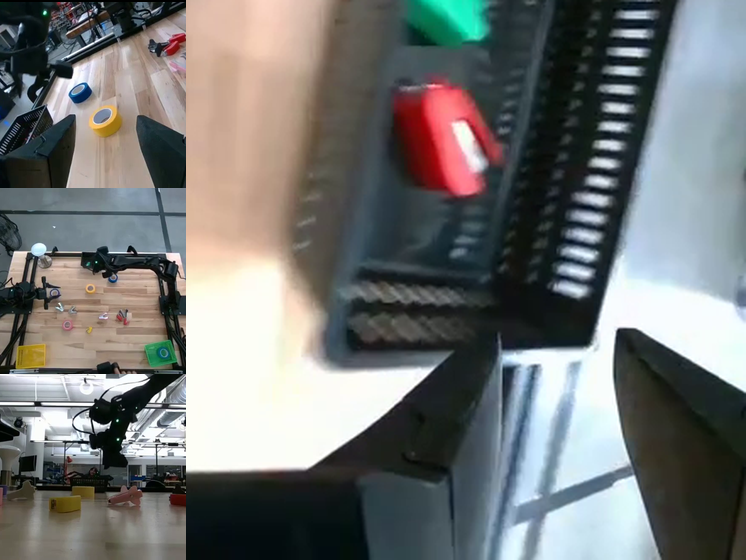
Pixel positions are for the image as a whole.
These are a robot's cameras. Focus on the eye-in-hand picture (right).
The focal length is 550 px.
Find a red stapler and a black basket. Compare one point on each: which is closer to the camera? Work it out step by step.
Red stapler: pixel (444, 134), depth ≈ 17.2 cm
Black basket: pixel (452, 241), depth ≈ 20.7 cm
Depths: 17.2 < 20.7
Closer: red stapler
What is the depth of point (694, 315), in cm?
232.5
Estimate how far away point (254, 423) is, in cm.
16.9
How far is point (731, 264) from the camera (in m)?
2.49
